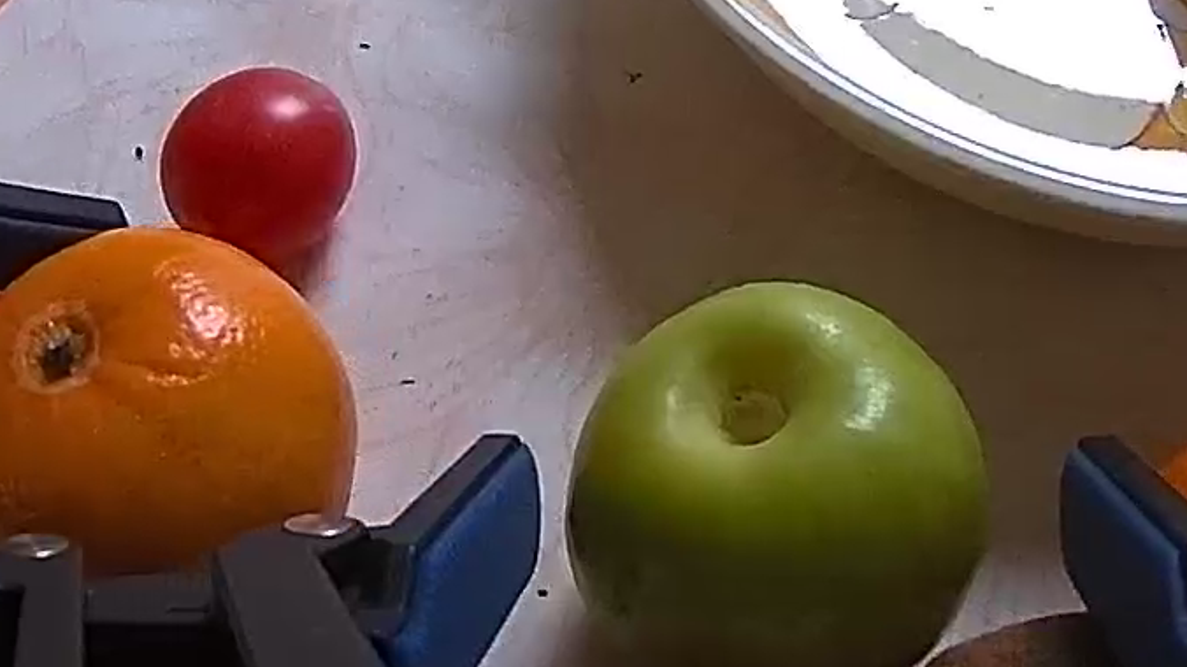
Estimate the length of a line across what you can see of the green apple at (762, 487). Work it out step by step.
True span ≈ 4.2 cm
Edges: (571, 487), (985, 487)
Span in the image = 985 - 571 = 414 px
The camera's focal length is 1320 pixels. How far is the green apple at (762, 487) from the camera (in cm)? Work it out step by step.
Distance from the camera = focal length * true span / span in the image = 1320 * 4.2 / 414 = 13.4 cm
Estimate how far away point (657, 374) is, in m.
0.133
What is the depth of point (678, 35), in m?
0.242
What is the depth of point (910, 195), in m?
0.223
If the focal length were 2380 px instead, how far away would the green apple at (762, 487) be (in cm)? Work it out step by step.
Distance from the camera = focal length * true span / span in the image = 2380 * 4.2 / 414 = 24.1 cm
